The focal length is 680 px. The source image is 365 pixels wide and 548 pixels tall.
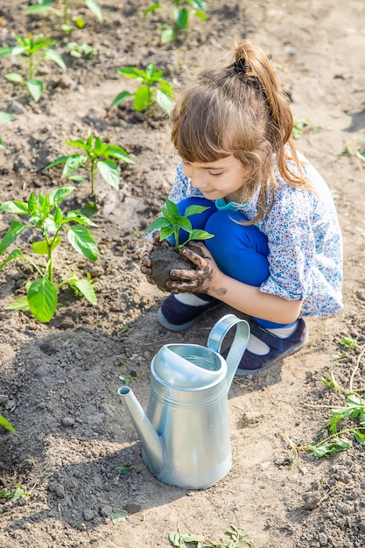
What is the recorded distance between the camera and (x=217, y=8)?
4680 mm

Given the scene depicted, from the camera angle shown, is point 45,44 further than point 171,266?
Yes

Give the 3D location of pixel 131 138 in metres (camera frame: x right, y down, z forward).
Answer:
(-0.27, -0.71, 3.54)

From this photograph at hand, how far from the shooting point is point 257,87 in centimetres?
223

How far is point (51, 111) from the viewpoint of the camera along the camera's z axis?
3.68 meters

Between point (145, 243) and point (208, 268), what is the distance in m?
0.76

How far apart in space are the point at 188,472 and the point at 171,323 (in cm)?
79

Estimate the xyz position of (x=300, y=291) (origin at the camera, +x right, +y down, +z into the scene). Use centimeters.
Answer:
(42, 6, 238)

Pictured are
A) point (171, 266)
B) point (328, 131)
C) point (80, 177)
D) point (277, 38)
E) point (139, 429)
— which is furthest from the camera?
point (277, 38)

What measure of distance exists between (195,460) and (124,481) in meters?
0.26

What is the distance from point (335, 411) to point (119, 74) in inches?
99.9

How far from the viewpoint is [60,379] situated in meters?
2.41

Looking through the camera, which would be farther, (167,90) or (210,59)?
(210,59)

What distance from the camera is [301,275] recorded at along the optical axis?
236cm

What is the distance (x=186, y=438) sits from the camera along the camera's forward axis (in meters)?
1.99

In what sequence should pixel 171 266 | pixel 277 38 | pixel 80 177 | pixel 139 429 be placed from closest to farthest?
pixel 139 429, pixel 171 266, pixel 80 177, pixel 277 38

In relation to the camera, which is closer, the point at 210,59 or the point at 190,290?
the point at 190,290

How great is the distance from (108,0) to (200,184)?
3.01 m

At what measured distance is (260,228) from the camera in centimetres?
245

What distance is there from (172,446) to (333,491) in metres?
0.51

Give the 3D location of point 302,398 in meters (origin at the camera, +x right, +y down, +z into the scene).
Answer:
(0.44, 0.45, 2.46)

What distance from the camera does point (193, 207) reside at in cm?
228

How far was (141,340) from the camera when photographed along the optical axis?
8.86ft
